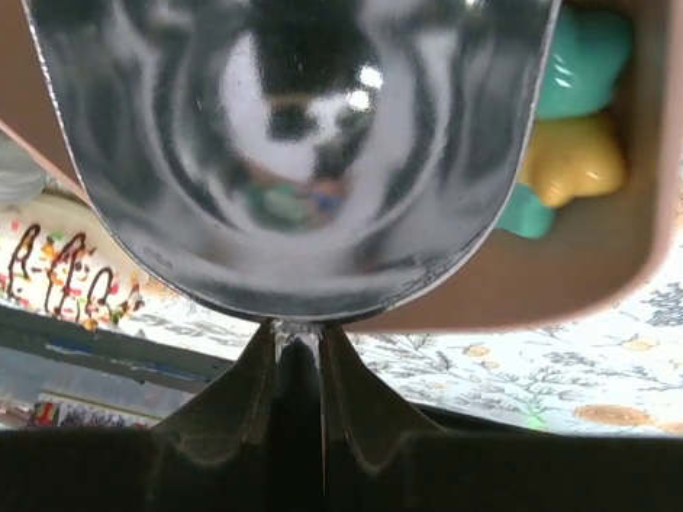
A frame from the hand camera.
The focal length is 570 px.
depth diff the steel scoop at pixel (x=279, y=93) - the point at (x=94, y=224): -12.0 cm.
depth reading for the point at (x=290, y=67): 8.2 cm.
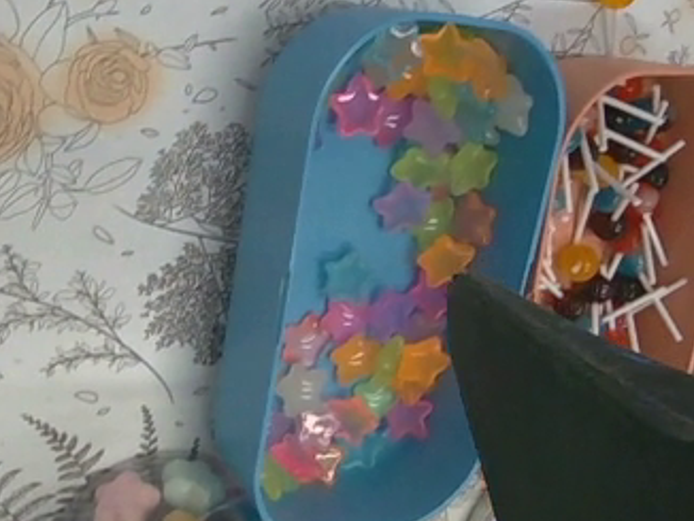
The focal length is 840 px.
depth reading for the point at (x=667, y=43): 37.8 cm.
